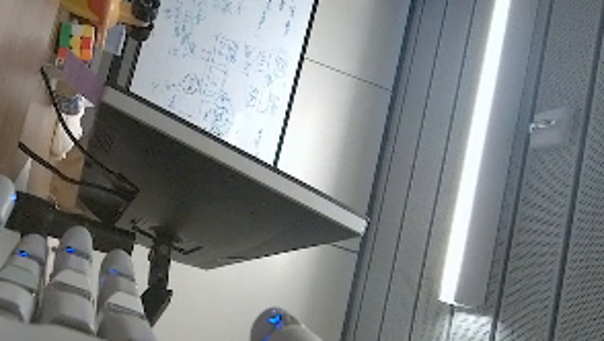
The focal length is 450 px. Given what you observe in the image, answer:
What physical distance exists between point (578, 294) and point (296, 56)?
1.404 m

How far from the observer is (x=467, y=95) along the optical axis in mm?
2385

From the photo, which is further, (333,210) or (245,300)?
(245,300)

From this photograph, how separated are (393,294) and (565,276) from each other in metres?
0.760

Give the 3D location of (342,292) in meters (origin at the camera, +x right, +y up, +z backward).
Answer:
(0.191, -0.619, -2.616)

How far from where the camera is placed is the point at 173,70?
2.096m

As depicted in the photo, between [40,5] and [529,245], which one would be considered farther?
[529,245]

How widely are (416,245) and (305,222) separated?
1.778 metres

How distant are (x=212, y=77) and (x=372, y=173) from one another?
42.02 inches

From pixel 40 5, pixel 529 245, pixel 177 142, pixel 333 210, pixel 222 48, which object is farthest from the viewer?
pixel 222 48

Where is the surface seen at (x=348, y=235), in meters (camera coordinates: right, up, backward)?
(0.053, -0.081, -0.643)

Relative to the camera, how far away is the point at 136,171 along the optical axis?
1.997 feet

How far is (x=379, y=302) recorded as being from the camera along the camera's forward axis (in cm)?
240.6

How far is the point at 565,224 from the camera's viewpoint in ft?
5.894

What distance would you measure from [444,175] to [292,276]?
0.831m

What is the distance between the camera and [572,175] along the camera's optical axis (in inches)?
72.51

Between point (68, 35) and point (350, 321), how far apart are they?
2.165 m

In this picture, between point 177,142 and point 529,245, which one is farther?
point 529,245

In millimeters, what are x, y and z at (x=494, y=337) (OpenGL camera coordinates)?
(637, -558, -1855)

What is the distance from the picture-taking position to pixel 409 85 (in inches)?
108.58

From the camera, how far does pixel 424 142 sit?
2523 millimetres

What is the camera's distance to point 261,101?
90.06 inches

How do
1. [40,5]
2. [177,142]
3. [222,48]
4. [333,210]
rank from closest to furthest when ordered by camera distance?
[40,5]
[177,142]
[333,210]
[222,48]
